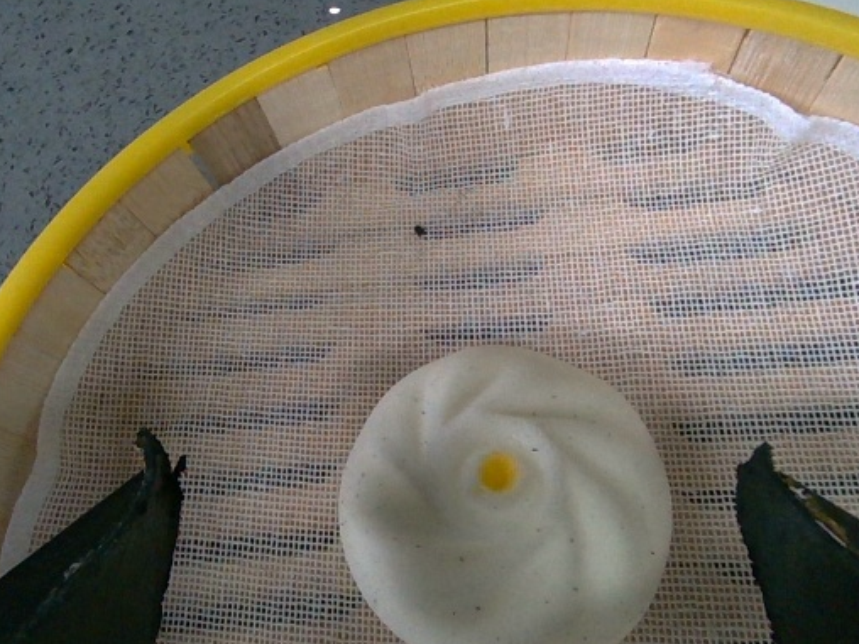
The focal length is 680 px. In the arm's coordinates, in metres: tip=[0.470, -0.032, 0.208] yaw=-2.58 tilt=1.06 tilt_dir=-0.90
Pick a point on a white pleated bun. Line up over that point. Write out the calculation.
White pleated bun: at (504, 513)
Going straight down, the gripper lands at: (451, 493)
Error right in the image ≈ 0.008 m
Error up in the image ≈ -0.004 m
Image right, in the arm's axes = (cos(yaw), sin(yaw)) = (cos(-2.58), sin(-2.58)) = (-0.846, -0.533)
Image up, in the arm's axes = (-sin(yaw), cos(yaw)) = (0.533, -0.846)
Move = error right × image right + error up × image up = 0.008 × (-0.846, -0.533) + (-0.004) × (0.533, -0.846) = (-0.009, -0.001) m
New position = tip + move = (0.470, -0.032) + (-0.009, -0.001) = (0.461, -0.033) m
Length of the move = √((-0.009)² + (-0.001)²) = 0.009 m
Lined up already (within 0.02 m)? 0.009 < 0.02, so yes
